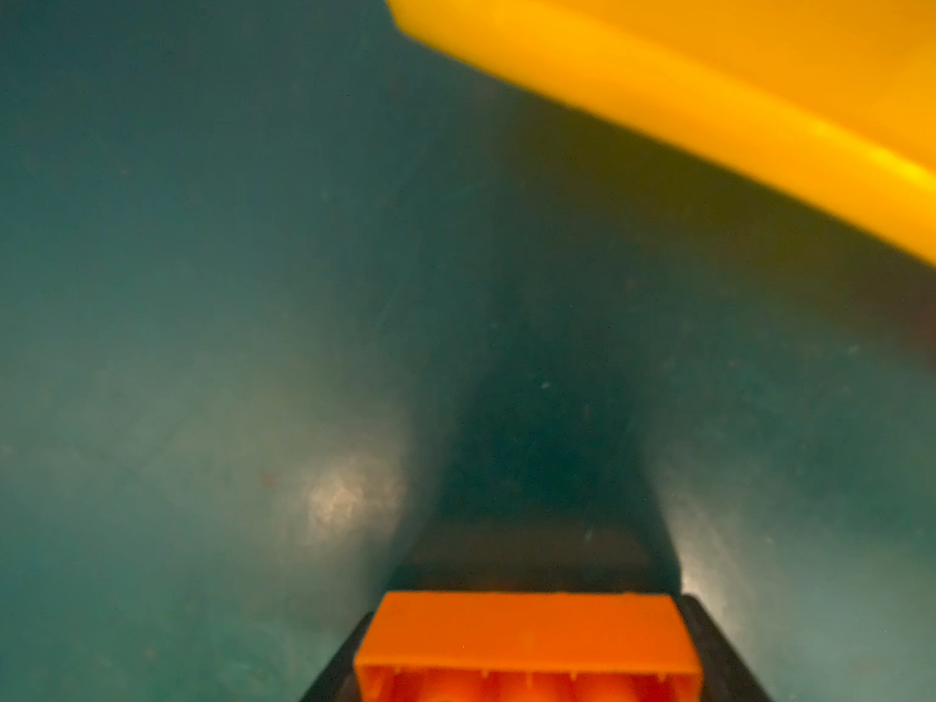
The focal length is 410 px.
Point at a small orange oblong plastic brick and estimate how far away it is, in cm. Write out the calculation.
Location: (527, 645)
Edge pixels: (357, 654), (700, 654)
Apparent size = 700 - 357 = 343 px
Physical size ≈ 6.4 cm
Depth = focal length × physical size / apparent size = 410 × 6.4 / 343 = 7.7 cm
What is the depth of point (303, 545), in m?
0.097
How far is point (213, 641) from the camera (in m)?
0.103
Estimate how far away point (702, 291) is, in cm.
8.5
